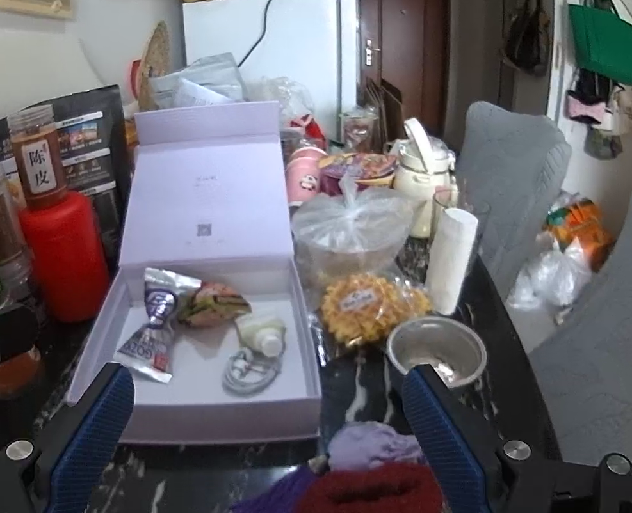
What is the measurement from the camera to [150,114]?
0.530 meters

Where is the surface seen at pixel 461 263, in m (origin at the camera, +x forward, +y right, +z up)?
(0.448, 0.175, -0.008)

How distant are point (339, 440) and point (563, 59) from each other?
6.550ft

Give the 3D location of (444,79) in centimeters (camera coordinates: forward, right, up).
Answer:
(358.4, 134.2, 177.8)

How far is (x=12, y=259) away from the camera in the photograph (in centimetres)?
33.3

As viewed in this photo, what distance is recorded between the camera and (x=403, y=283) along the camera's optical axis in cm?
44.9

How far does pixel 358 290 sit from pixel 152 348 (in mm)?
232

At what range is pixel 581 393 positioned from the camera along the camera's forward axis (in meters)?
0.492

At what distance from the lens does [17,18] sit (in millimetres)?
435

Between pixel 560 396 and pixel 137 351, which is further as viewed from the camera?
pixel 560 396

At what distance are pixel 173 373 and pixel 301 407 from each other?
0.513ft

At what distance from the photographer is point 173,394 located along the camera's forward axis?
0.357 metres

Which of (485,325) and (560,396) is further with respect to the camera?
(560,396)

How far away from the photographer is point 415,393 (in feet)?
0.358

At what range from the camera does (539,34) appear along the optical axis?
1.657 m

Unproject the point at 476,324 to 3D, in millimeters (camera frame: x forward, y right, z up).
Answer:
(469, 206, -85)

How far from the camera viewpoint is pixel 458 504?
76 millimetres

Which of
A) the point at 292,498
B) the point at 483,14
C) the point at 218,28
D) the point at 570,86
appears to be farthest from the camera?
the point at 483,14

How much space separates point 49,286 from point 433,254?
473 millimetres

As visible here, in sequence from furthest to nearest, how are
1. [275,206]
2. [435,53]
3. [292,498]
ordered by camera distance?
[435,53]
[275,206]
[292,498]

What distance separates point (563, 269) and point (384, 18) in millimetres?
3027

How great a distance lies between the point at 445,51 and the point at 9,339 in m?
4.149

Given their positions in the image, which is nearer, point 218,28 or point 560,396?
point 560,396
